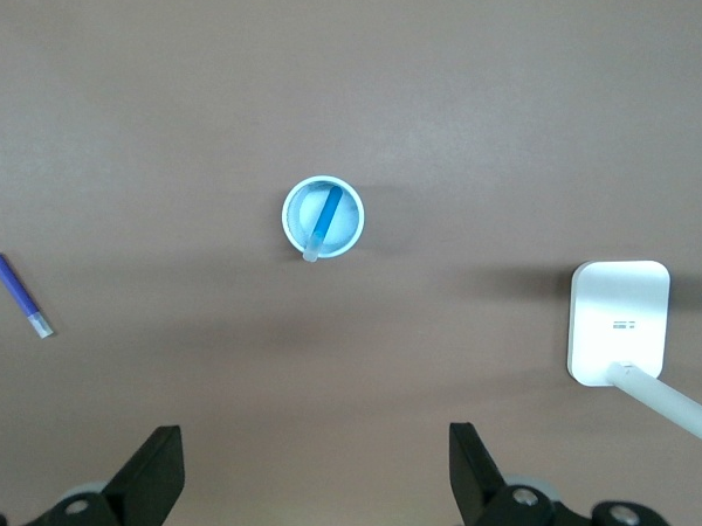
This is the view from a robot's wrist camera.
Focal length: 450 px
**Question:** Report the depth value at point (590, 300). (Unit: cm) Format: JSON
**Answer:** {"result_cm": 59}

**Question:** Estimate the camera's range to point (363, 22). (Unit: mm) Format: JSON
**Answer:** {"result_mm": 555}

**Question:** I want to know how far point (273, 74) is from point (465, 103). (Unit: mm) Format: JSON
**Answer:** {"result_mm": 243}

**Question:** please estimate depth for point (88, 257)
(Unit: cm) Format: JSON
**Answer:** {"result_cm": 61}

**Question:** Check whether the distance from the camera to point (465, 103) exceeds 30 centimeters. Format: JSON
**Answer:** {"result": true}

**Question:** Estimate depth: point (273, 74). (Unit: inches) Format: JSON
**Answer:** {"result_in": 22}

